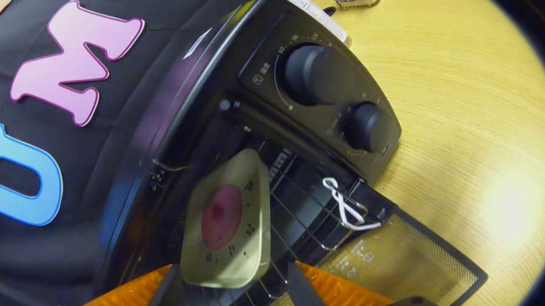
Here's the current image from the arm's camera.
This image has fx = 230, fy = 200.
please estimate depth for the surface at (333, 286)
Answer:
102 mm, roughly.
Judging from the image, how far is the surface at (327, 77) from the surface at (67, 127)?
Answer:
They're about 635 mm apart.
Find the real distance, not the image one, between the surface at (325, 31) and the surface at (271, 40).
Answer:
roughly 38 mm
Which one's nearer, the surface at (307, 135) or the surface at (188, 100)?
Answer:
The surface at (188, 100), it seems.
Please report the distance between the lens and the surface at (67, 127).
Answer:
Roughly 426 mm from the viewpoint.
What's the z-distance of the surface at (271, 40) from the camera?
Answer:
Close to 96 mm.
